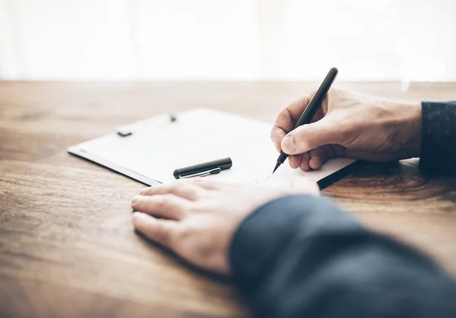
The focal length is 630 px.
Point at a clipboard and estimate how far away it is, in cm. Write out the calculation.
Pixel: (197, 147)
Edge pixels: (69, 147), (359, 163)
Size in pixels = sqrt((359 - 69)**2 + (163 - 147)**2) = 290 px
Actual size ~ 29.7 cm
Distance = focal length * actual size / size in pixels = 630 * 29.7 / 290 = 64.5 cm
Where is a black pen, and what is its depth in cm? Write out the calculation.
Pixel: (311, 108)
Edge pixels: (272, 172), (335, 68)
Size in pixels = sqrt((335 - 272)**2 + (172 - 68)**2) = 122 px
Actual size ~ 12.1 cm
Distance = focal length * actual size / size in pixels = 630 * 12.1 / 122 = 62.5 cm
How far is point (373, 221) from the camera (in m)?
0.51
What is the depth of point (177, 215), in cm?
49.1
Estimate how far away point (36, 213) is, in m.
0.53
